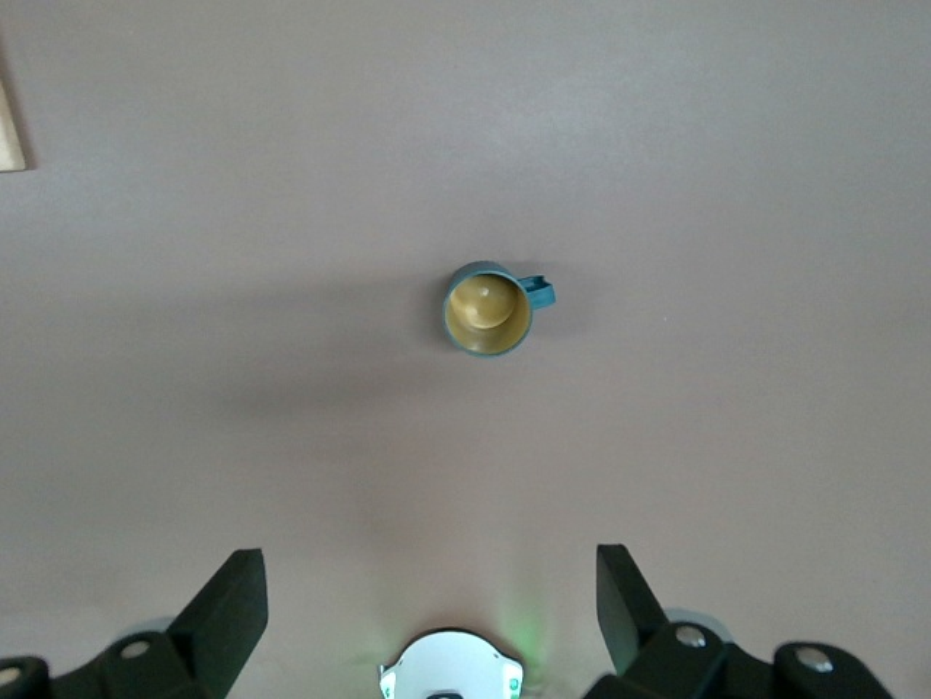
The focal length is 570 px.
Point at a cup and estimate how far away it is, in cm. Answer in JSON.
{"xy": [489, 305], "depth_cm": 60.3}
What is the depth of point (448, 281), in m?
0.604
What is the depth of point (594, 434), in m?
0.656
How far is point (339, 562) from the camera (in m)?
0.708
